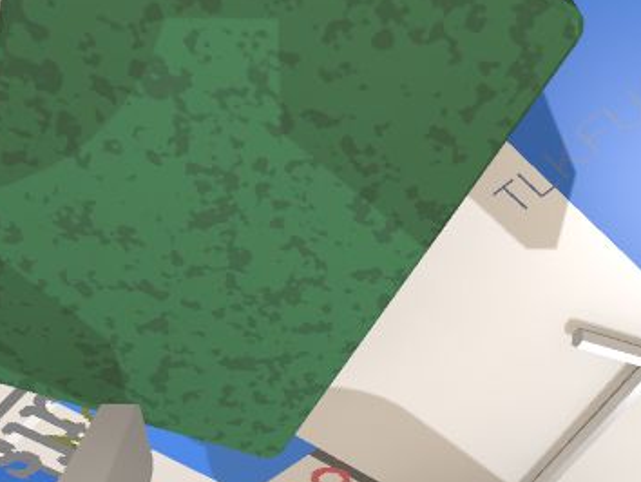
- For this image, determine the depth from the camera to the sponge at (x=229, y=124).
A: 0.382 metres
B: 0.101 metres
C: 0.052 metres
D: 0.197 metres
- B
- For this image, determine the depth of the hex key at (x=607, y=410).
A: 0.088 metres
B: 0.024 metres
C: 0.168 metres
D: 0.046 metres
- C
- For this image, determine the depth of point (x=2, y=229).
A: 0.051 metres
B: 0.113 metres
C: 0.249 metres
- B
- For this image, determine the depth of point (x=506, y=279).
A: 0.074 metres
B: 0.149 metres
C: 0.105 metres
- B
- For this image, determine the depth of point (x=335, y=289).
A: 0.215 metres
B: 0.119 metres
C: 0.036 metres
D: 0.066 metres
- B
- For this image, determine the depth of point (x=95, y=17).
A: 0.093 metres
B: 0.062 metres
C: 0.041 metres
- A
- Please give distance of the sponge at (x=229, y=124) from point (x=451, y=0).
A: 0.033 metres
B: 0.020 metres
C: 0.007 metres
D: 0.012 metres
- A
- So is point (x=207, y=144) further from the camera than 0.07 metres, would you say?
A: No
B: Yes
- B
